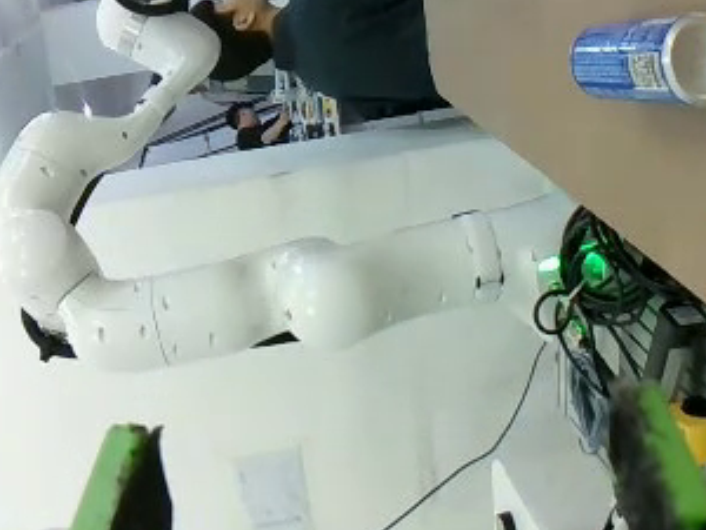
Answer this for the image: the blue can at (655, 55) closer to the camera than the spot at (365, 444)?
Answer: yes
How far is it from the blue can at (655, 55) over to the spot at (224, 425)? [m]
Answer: 1.883 m
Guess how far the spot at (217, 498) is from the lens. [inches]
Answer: 89.1 in
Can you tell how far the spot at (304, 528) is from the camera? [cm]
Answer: 237.2 cm
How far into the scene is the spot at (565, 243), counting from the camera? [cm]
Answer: 95.5 cm
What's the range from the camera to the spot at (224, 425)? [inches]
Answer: 85.6 in
